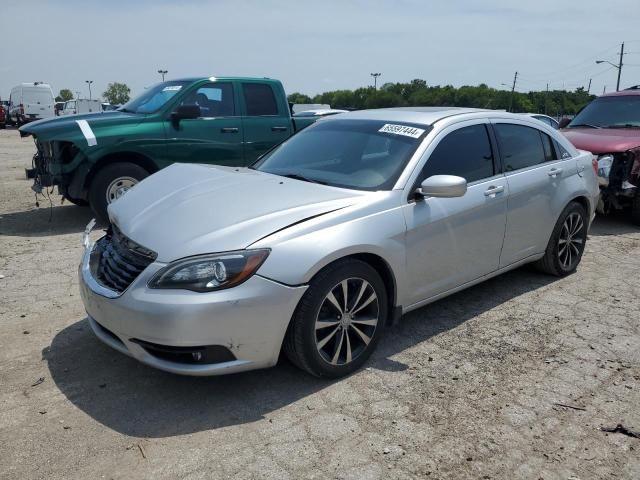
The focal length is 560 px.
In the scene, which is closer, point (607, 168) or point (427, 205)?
point (427, 205)

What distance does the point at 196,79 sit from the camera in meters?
7.59

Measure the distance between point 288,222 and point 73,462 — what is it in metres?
1.59

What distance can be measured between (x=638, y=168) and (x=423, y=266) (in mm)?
5048

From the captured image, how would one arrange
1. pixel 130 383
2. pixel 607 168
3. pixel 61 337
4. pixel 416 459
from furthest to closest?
pixel 607 168 → pixel 61 337 → pixel 130 383 → pixel 416 459

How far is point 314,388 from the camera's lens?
329cm

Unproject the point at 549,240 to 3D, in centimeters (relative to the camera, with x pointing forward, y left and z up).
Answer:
(503, -207, 0)

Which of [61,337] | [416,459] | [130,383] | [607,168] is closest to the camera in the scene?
[416,459]

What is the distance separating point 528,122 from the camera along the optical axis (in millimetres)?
4926

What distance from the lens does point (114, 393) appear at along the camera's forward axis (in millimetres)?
3188

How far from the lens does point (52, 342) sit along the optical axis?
150 inches

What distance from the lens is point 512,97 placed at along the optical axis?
73.1m

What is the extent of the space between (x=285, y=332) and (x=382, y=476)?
0.91 m

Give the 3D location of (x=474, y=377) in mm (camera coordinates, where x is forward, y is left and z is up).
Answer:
(3461, -958, -852)

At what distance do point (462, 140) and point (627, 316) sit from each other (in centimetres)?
196

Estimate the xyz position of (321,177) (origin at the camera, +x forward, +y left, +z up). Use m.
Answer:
(3.88, -0.01, 0.43)

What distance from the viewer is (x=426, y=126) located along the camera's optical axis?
4008 millimetres

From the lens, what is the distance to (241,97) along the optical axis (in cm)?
789

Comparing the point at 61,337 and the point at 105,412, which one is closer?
the point at 105,412

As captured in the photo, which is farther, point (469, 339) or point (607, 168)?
point (607, 168)

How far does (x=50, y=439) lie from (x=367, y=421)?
1611mm

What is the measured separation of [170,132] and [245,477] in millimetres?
5582

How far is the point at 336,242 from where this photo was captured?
10.4 feet
